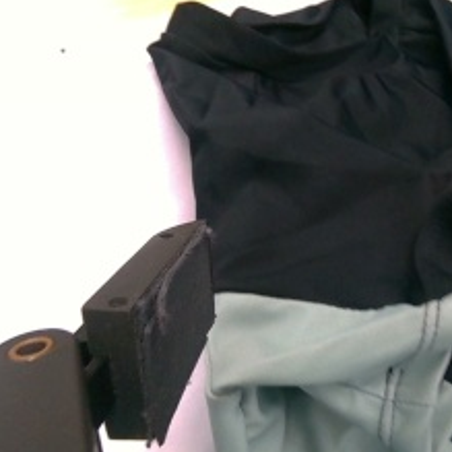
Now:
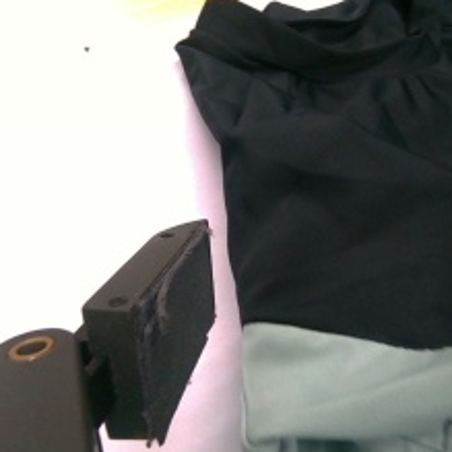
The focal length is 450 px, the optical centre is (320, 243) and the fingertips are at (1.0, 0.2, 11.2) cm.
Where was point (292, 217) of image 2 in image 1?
[255, 200]
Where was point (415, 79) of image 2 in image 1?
[374, 78]
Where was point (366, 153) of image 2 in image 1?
[322, 142]
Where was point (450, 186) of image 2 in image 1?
[399, 171]
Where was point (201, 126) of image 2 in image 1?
[171, 120]
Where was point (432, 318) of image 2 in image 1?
[377, 283]
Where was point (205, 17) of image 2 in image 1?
[175, 21]
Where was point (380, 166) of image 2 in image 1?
[335, 153]
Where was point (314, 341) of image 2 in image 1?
[272, 306]
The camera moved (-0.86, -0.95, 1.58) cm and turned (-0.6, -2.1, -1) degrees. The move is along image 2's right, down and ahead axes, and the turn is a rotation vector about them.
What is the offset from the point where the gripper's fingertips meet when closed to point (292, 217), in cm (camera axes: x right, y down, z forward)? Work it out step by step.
In image 1: (255, 200)
Lens distortion: small
Without the rotation = (255, 200) rotated by (0.6, 2.1, 1) degrees = (272, 194)
Parallax in y = 194 - 217 = -23 px
Pixels from centre = 194 - 243 = -49 px
Depth = (focal length * move down - pixels from centre * move ahead) / parallax = (450 * (-0.95) - (-49) * 1.58) / (-23) = (-427.5 - (-77.42)) / (-23) = -350.08 / (-23) = 15.2 cm
Right of the camera = (x - centre x) * depth / focal length = (292 - 320) * 15.2 / 450 = -0.9 cm
Down from the camera = (y - centre y) * depth / focal length = (217 - 243) * 15.2 / 450 = -0.9 cm
Offset = (right, down, depth) - fingertips = (-0.9, -0.9, 15.2) - (1.0, 0.2, 11.2) = (-1.9, -1.1, 4.0) cm
If I closed now, would that point be between the fingertips? no
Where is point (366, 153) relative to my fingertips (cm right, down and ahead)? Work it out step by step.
In image 1: (322, 142)
Lens distortion: small
Without the rotation = (322, 142) rotated by (0.6, 2.1, 1) degrees = (340, 137)
Parallax in x = 340 - 366 = -26 px
Pixels from centre = 340 - 320 = 20 px
Depth = (focal length * move right - pixels from centre * move ahead) / parallax = (450 * (-0.86) - 20 * 1.58) / (-26) = (-387 - 31.6) / (-26) = -418.6 / (-26) = 16.1 cm
Right of the camera = (x - centre x) * depth / focal length = (366 - 320) * 16.1 / 450 = 1.6 cm
Down from the camera = (y - centre y) * depth / focal length = (153 - 243) * 16.1 / 450 = -3.2 cm
Offset = (right, down, depth) - fingertips = (1.6, -3.2, 16.1) - (1.0, 0.2, 11.2) = (0.6, -3.4, 4.9) cm
If I closed now, would that point be between the fingertips? no
